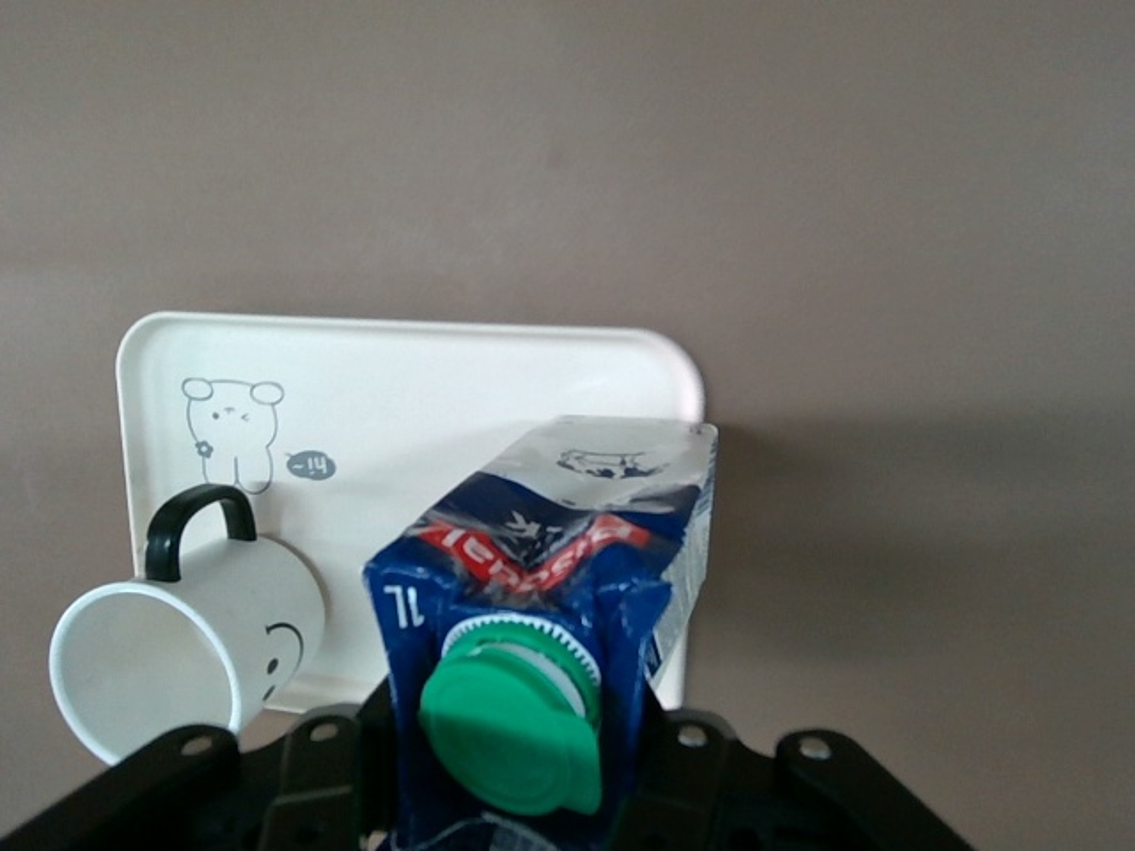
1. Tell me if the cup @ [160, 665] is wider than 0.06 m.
yes
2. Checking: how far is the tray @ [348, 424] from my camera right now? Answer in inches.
Close to 14.2 in.
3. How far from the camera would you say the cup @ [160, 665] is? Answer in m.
Somewhere near 0.346 m.
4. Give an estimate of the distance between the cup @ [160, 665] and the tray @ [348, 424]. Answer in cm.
They're about 15.4 cm apart.
